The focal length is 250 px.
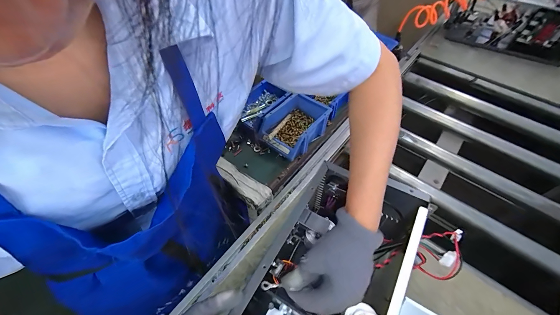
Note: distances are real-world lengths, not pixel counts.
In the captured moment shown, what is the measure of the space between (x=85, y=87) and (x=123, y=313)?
502 millimetres

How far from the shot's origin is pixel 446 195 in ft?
2.231

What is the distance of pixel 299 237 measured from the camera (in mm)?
483

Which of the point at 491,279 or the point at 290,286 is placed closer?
the point at 290,286

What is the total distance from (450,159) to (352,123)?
570 millimetres

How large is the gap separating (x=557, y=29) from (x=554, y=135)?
42.9 centimetres

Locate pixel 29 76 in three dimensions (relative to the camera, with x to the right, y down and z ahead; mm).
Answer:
(-154, -50, 156)

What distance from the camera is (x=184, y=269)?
473 millimetres

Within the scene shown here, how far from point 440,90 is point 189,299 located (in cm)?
102.7

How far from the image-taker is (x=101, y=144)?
0.194 m

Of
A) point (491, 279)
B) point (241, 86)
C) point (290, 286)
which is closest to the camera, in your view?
point (241, 86)

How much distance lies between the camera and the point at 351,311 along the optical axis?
34.1 centimetres

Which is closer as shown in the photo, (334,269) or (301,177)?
(334,269)

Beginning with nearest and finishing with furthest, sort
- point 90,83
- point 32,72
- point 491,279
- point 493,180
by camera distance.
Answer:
point 32,72, point 90,83, point 491,279, point 493,180

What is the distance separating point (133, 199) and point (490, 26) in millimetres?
1401

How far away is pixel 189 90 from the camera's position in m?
0.238

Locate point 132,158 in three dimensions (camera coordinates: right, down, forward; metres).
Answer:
(-0.128, 0.001, 0.220)

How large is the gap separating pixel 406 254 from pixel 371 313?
3.69 inches

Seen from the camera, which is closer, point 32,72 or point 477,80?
point 32,72

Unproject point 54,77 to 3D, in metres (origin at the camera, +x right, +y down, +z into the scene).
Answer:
(-0.148, -0.052, 0.167)

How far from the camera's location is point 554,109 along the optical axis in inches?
34.13

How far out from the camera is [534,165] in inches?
28.96

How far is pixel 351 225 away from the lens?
0.290 m
